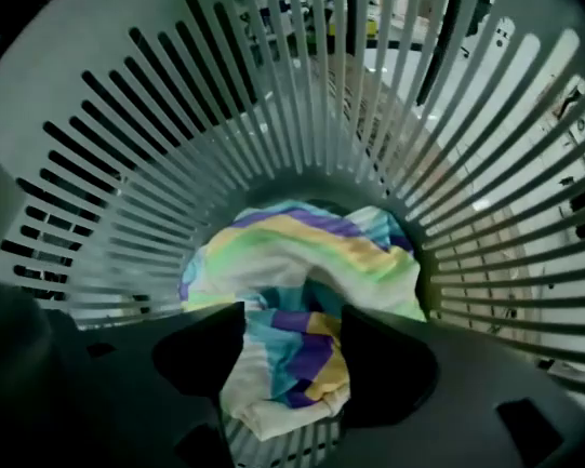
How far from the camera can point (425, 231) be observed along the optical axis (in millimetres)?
132

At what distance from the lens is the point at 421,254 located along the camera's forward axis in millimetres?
144

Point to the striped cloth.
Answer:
(297, 271)

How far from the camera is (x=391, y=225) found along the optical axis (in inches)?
6.08

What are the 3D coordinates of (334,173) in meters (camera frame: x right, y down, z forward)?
(0.052, -0.074, 0.188)

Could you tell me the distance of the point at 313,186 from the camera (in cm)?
20.1

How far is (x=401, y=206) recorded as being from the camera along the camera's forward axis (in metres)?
0.146

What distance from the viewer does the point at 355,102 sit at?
0.101 m

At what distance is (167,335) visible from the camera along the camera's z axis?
4.0cm

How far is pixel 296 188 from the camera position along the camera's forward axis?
205 mm
